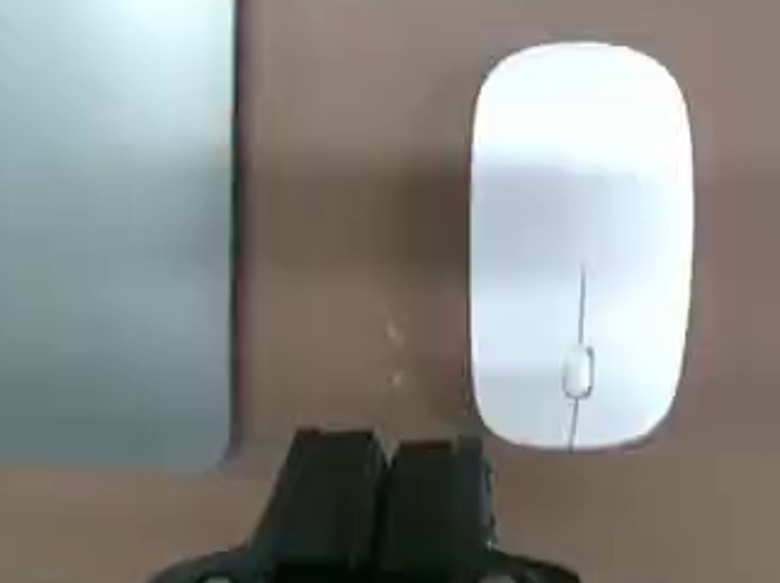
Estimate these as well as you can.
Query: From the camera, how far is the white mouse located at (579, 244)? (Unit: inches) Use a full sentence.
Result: In this image, the depth of the white mouse located at (579, 244) is roughly 9.9 inches.
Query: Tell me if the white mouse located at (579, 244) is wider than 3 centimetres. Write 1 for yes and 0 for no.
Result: 1
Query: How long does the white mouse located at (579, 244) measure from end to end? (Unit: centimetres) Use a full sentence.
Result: The real-world length of the white mouse located at (579, 244) comes to approximately 11.2 centimetres.
